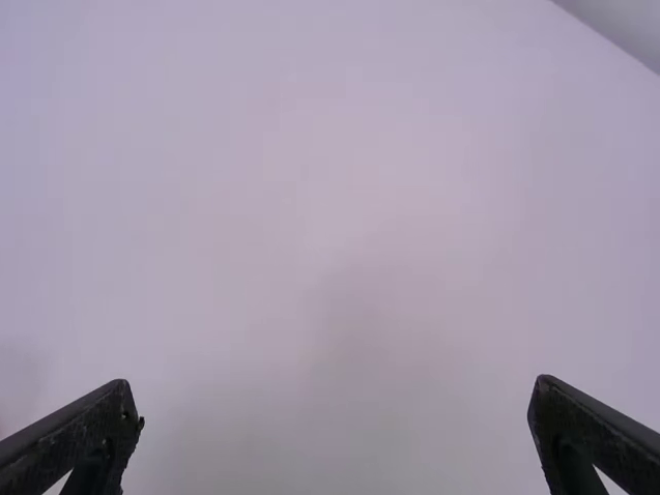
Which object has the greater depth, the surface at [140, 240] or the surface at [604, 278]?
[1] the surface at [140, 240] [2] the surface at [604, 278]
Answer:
[2] the surface at [604, 278]
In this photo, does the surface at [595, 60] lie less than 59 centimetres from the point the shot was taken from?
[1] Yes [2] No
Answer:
[1] Yes
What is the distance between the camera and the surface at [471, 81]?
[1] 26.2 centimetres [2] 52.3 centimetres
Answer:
[1] 26.2 centimetres
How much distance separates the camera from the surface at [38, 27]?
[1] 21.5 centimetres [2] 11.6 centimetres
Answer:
[1] 21.5 centimetres
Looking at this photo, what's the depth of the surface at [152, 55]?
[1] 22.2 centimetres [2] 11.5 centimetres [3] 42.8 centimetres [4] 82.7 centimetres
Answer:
[1] 22.2 centimetres
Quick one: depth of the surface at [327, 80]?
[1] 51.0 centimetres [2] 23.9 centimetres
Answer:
[2] 23.9 centimetres
